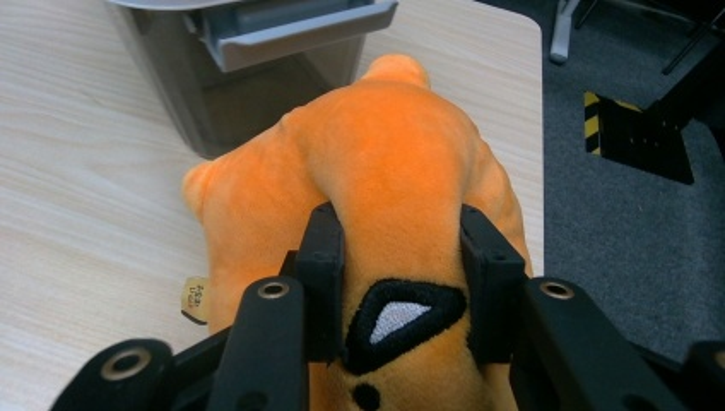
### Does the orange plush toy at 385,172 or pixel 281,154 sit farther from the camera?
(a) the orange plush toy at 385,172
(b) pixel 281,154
(b) pixel 281,154

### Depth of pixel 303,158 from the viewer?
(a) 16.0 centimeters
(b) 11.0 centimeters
(b) 11.0 centimeters

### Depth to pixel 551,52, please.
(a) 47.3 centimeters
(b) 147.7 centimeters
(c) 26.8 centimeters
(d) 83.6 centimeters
(b) 147.7 centimeters

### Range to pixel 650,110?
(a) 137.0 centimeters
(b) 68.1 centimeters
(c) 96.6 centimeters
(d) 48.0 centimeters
(a) 137.0 centimeters

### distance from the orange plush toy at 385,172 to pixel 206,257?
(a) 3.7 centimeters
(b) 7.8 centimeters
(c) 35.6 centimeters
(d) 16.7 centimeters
(d) 16.7 centimeters

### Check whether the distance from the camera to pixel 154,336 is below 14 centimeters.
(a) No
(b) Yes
(a) No

